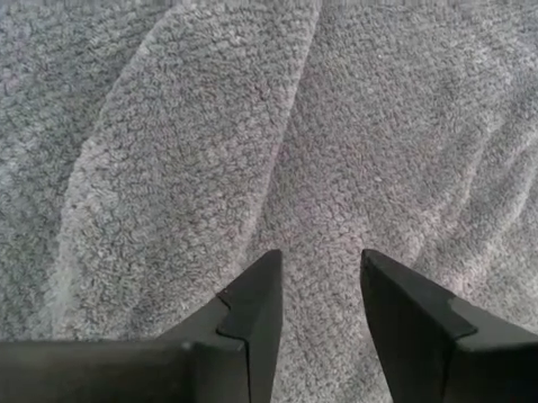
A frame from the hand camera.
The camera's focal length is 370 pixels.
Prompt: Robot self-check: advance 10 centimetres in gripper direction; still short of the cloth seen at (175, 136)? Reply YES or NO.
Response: YES

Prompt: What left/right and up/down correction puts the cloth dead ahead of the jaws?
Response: Adjust 8.1 centimetres left and 2.0 centimetres up.

